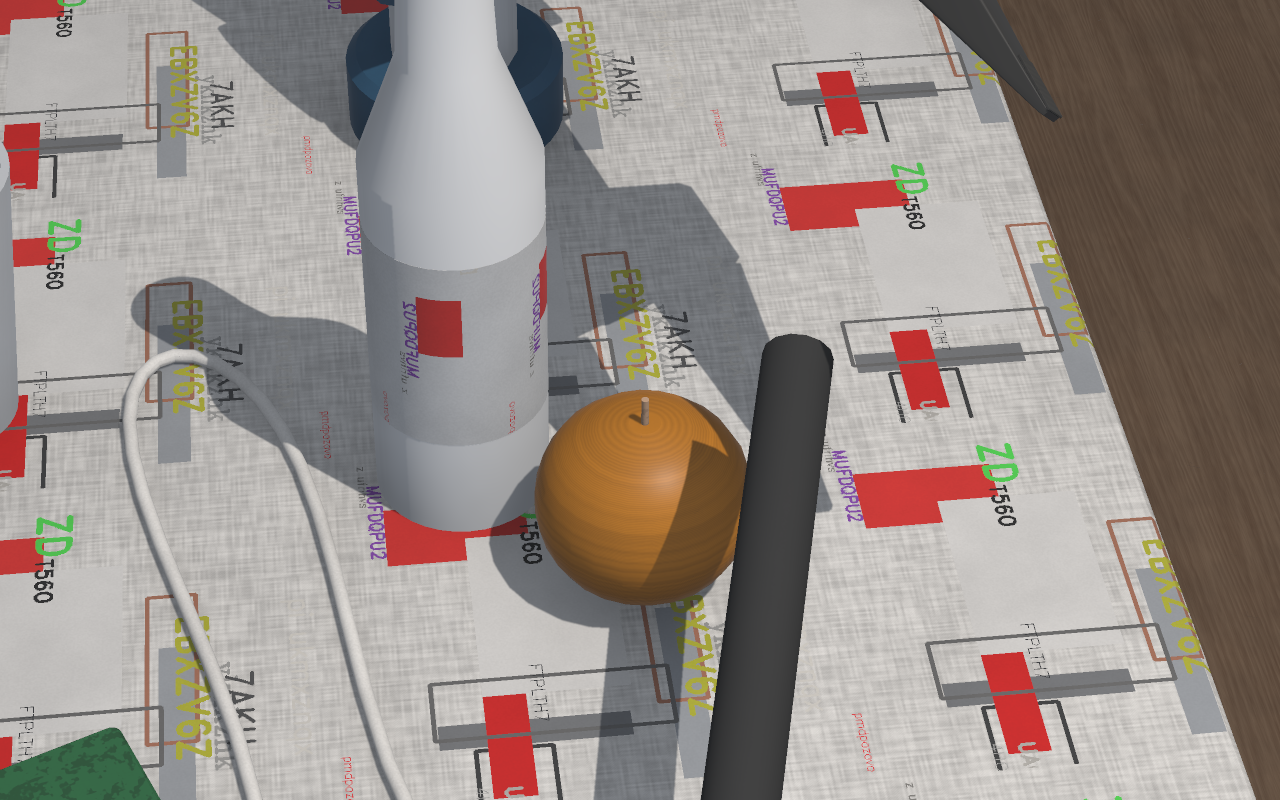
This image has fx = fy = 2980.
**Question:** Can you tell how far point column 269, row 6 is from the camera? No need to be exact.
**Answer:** Approx. 1.25 m.

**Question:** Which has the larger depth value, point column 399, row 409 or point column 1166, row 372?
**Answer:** Point column 1166, row 372.

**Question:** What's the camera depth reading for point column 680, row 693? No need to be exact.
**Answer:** Approx. 0.96 m.

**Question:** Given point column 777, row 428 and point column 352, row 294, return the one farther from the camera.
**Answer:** Point column 352, row 294.

